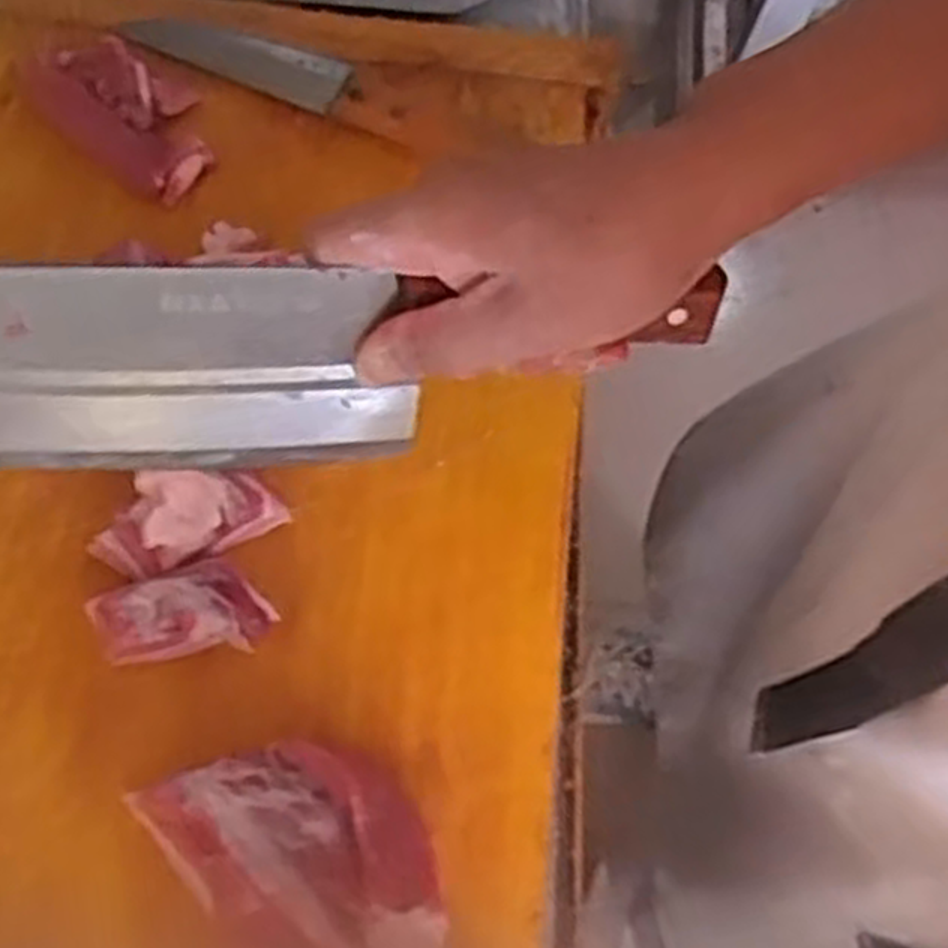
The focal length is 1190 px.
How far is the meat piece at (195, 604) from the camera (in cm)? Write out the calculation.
Endpoints: (102, 647), (266, 598)
Real size ≈ 7.3 cm
Apparent size = √((266 - 102)² + (647 - 598)²) = 171 px
Distance from the camera = focal length × real size / apparent size = 1190 × 7.3 / 171 = 50.8 cm
